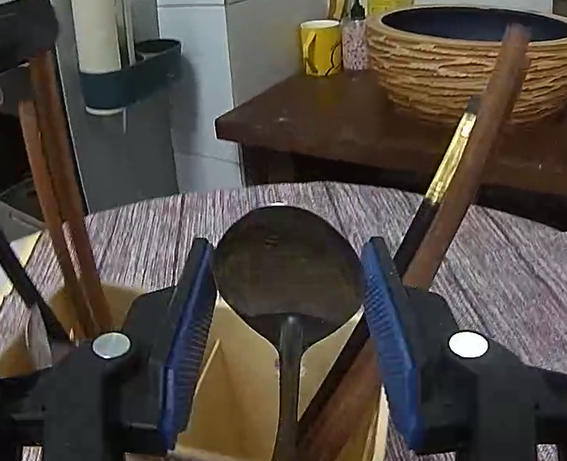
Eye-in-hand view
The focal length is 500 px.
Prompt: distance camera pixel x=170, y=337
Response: ~0.087 metres

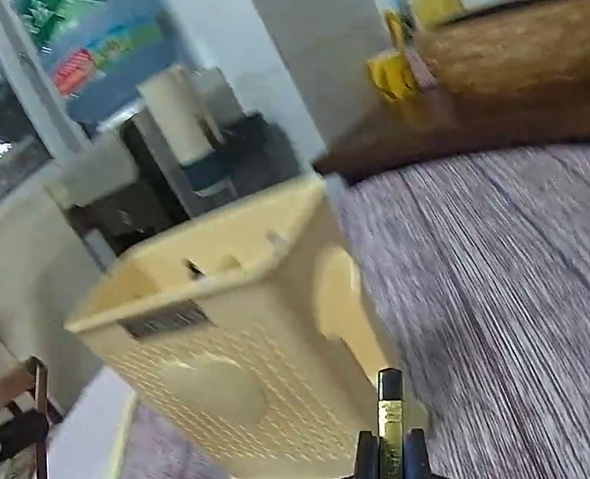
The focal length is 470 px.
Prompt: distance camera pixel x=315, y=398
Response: ~0.196 metres

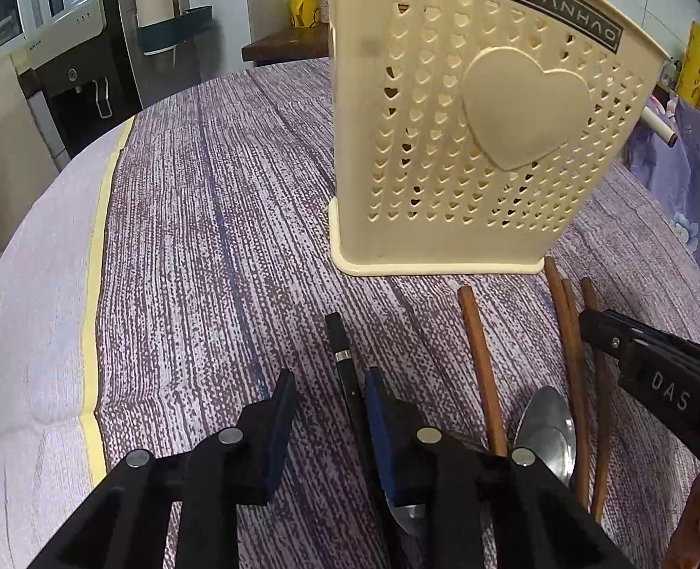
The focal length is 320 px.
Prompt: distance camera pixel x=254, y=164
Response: ~0.213 metres

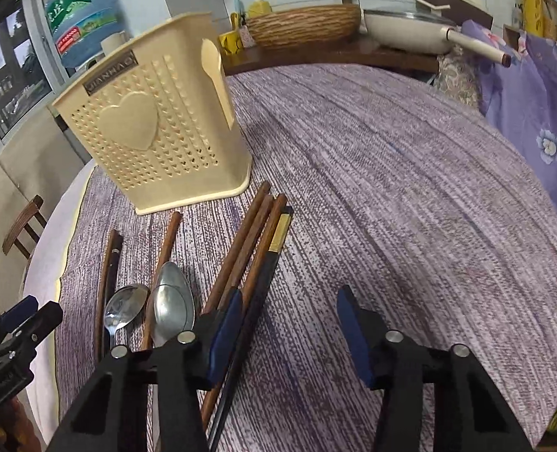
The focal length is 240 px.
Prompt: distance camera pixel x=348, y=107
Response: ~0.273 metres

